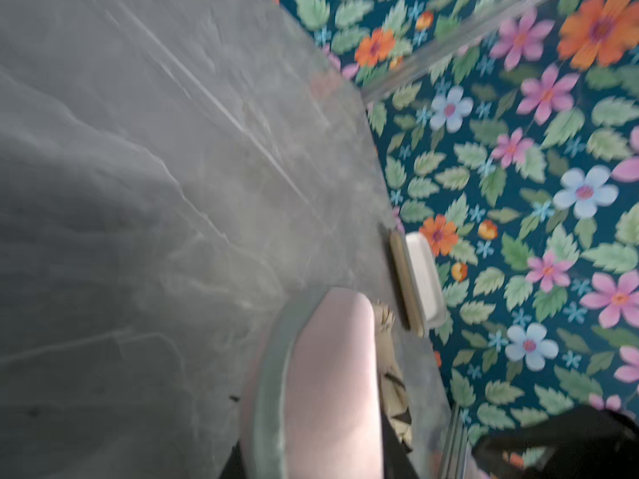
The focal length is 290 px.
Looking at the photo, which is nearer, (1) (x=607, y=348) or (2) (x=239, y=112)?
(2) (x=239, y=112)

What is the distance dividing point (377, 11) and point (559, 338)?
68.9 cm

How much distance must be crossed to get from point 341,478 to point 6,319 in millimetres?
140

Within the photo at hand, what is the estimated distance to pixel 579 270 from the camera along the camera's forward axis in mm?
546

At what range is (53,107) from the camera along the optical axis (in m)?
0.150

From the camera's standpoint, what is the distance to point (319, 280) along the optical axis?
316mm

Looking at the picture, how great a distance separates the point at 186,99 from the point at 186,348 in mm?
174

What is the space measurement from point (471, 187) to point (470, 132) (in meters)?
0.115

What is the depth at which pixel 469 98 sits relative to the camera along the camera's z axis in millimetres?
643

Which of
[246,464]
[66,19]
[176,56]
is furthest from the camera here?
[176,56]

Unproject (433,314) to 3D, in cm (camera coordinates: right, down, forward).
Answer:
(23.0, 14.4, 57.1)

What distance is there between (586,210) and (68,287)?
2.460 feet

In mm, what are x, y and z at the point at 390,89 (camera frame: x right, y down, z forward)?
(171, -335, 693)

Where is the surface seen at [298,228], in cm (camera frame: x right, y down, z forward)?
(-2.3, -1.0, 30.8)

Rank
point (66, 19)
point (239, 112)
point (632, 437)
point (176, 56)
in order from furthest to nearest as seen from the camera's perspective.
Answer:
point (239, 112), point (176, 56), point (66, 19), point (632, 437)

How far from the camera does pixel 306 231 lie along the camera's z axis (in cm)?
32.1

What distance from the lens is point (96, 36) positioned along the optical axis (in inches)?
7.14

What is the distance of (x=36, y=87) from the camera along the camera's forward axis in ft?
0.482

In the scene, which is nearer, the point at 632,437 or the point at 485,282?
the point at 632,437

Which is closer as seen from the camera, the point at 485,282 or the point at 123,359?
the point at 123,359

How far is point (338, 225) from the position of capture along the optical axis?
0.396 metres

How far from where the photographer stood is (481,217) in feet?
2.083
